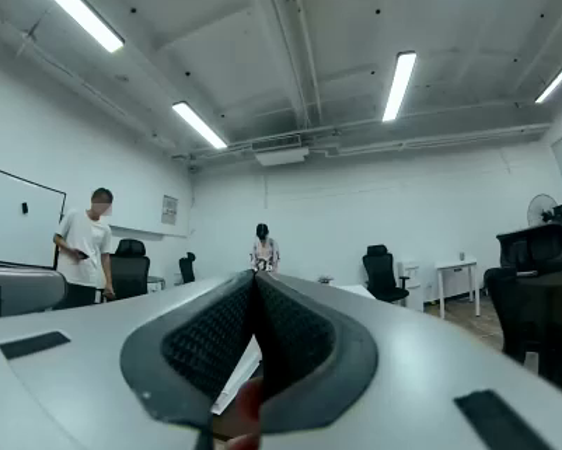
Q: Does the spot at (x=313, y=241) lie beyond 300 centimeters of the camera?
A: Yes
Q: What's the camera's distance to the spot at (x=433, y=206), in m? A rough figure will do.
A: About 3.65 meters
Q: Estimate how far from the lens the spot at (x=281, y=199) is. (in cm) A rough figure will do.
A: About 444 centimeters
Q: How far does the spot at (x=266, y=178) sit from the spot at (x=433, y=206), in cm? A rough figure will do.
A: About 342 centimeters
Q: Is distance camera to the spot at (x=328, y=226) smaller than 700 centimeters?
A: Yes
